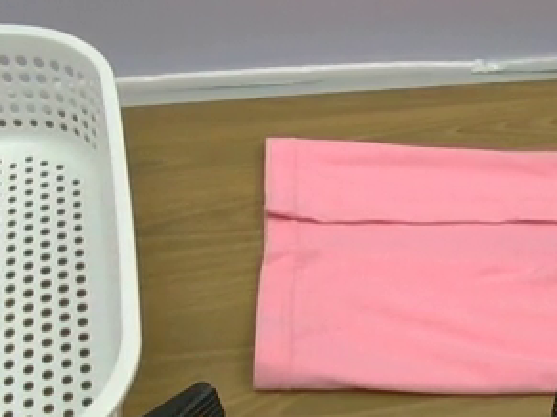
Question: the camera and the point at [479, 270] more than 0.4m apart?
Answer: yes

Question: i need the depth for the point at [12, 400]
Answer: The point at [12, 400] sits 0.455m from the camera.

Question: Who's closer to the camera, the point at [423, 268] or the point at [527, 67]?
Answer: In the comparison between the point at [423, 268] and the point at [527, 67], the closer to the camera is the point at [423, 268].

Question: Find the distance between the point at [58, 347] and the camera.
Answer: In camera coordinates, the point at [58, 347] has a depth of 0.479m.

